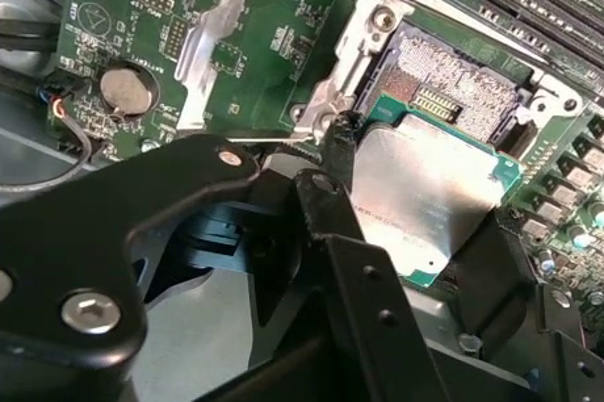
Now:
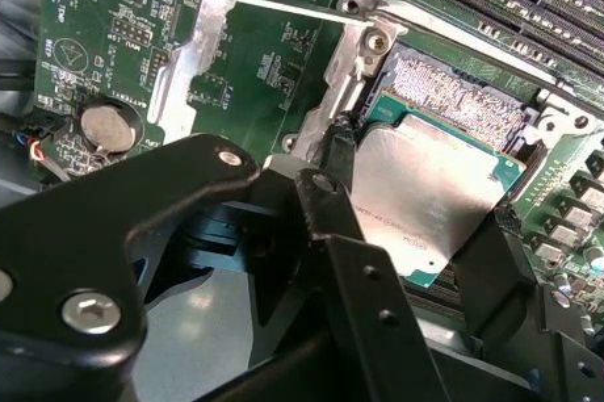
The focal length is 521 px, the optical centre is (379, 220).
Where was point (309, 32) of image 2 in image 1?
[321, 8]
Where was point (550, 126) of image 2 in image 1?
[541, 107]
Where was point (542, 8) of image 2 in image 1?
out of view
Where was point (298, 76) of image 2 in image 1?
[309, 50]
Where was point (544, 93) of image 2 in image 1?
[537, 76]
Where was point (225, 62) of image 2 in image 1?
[240, 33]
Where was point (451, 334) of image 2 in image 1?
[439, 305]
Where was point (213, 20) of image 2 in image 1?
out of view
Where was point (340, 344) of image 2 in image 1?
on the gripper
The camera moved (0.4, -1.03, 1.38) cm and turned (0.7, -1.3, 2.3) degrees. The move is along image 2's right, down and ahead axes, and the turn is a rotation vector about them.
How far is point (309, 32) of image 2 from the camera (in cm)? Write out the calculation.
In image 1: (321, 8)
Lens distortion: small
With the camera's turn undone = (321, 8) rotated by (-0.7, 1.3, -2.3) degrees = (325, 18)
Shift in x = 325 - 309 = 16 px
Pixels from centre = 325 - 379 = -54 px
Depth = (focal length · move right - pixels from centre · move ahead) / shift = (521 · 0.4 - (-54) · 1.38) / 16 = (208.4 - (-74.52)) / 16 = 282.92 / 16 = 17.7 cm
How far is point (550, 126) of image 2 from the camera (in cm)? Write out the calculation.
In image 1: (541, 107)
Lens distortion: small
With the camera's turn undone = (541, 107) rotated by (-0.7, 1.3, -2.3) degrees = (549, 106)
Shift in y = 106 - 126 = -20 px
Pixels from centre = 106 - 220 = -114 px
Depth = (focal length · move down - pixels from centre · move ahead) / shift = (521 · (-1.03) - (-114) · 1.38) / (-20) = (-536.63 - (-157.32)) / (-20) = -379.31 / (-20) = 19.0 cm
